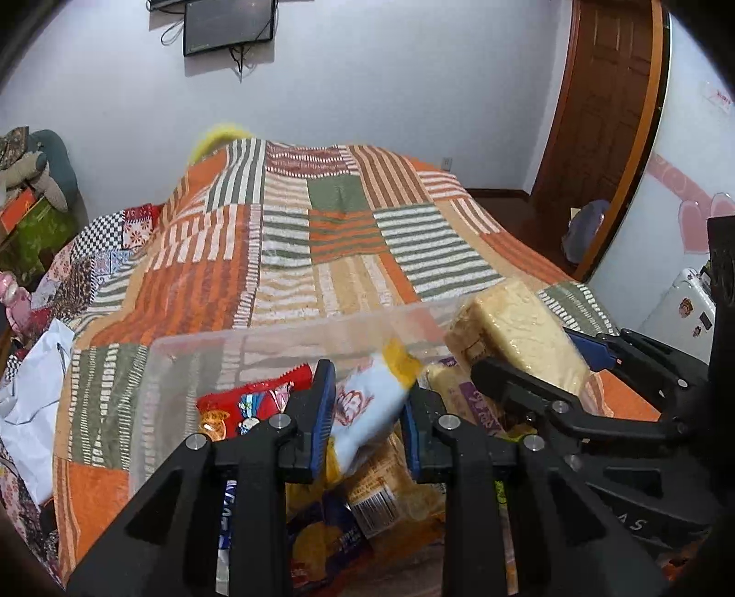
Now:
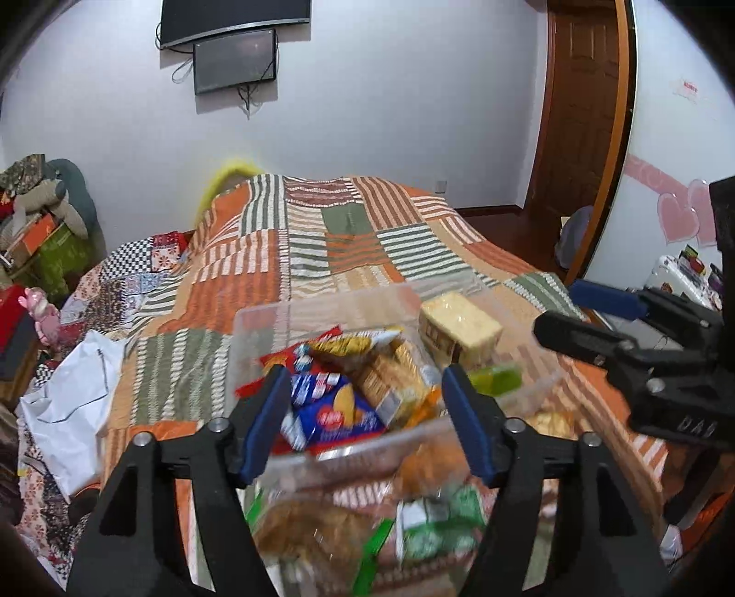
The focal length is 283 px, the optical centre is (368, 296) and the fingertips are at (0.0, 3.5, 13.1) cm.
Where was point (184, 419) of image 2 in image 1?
[116, 467]
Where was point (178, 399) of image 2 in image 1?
[105, 441]
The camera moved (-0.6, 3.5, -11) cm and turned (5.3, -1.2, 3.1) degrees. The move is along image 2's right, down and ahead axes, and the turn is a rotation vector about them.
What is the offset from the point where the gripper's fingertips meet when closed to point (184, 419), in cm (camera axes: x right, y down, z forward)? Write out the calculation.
Same point in image 1: (116, 467)
Lens distortion: too large to triangulate
Estimated depth ≈ 22.5 cm
Right of the camera ≈ -18.8 cm
Down from the camera ≈ 12.6 cm
From the fingertips = (right, down, depth) - fingertips = (-18.8, 12.6, 22.5) - (0.0, 3.5, 13.1) = (-18.8, 9.1, 9.4) cm
Between the fingers? no
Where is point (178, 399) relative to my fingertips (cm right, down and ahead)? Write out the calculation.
Same point in image 1: (105, 441)
Lens distortion: too large to triangulate
Estimated depth ≈ 23.4 cm
Right of the camera ≈ -20.1 cm
Down from the camera ≈ 10.8 cm
From the fingertips = (right, down, depth) - fingertips = (-20.1, 10.8, 23.4) - (0.0, 3.5, 13.1) = (-20.1, 7.3, 10.3) cm
Between the fingers? no
